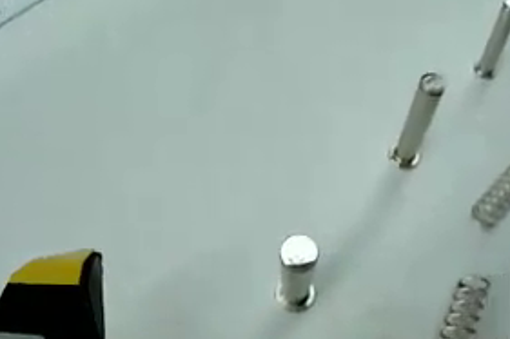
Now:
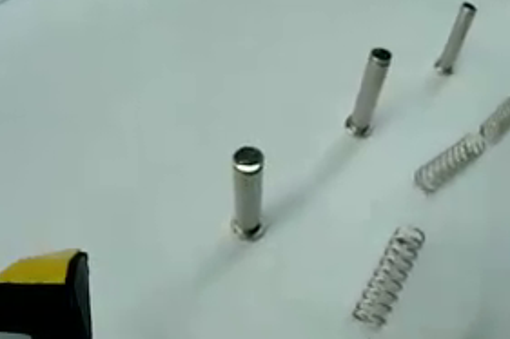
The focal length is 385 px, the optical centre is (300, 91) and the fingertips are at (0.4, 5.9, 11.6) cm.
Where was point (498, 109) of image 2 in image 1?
out of view
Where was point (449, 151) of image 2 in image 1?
[504, 177]
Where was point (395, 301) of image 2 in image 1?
out of view
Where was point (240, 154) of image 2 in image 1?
[288, 248]
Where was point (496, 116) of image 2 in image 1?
out of view
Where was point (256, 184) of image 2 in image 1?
[310, 274]
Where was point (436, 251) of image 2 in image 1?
[500, 294]
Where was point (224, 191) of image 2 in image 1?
[268, 257]
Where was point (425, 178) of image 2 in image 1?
[483, 212]
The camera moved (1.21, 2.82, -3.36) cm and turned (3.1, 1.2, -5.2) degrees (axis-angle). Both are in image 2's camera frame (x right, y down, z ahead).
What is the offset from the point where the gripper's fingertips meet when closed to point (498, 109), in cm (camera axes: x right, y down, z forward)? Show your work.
In image 1: out of view, so can't triangulate
Depth ≈ 24.6 cm
Right of the camera ≈ 14.0 cm
Down from the camera ≈ 1.3 cm
Offset = (right, down, depth) − fingertips = (14.0, 1.3, 24.6) − (0.4, 5.9, 11.6) = (13.6, -4.6, 13.0) cm
Would closing now pinch that exact spot? no
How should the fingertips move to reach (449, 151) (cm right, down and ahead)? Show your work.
In image 1: (504, 177)
Lens distortion: too large to triangulate
Depth ≈ 21.5 cm
Right of the camera ≈ 8.9 cm
Down from the camera ≈ 3.6 cm
Offset = (right, down, depth) − fingertips = (8.9, 3.6, 21.5) − (0.4, 5.9, 11.6) = (8.5, -2.3, 9.9) cm
Would closing now pinch that exact spot? no
